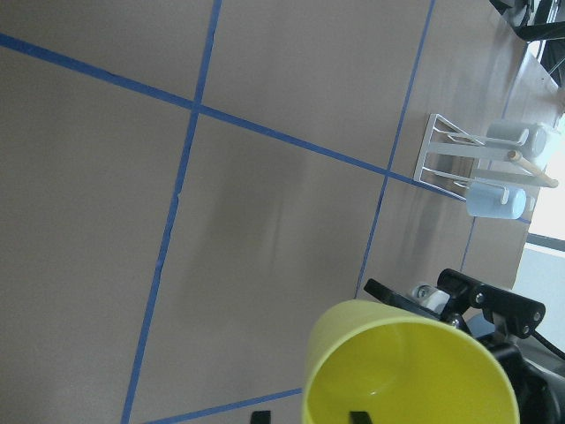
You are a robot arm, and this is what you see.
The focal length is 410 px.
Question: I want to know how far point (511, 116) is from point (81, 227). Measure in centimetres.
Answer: 101.4

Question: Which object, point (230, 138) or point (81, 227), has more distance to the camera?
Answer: point (230, 138)

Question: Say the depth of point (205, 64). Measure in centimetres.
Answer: 46.7

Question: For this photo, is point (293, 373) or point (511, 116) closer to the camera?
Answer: point (293, 373)

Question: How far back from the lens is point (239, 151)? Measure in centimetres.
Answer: 52.1

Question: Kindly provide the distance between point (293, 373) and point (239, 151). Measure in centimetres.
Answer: 38.4

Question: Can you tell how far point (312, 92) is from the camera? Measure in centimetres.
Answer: 57.8

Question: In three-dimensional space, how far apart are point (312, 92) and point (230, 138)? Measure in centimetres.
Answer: 14.9

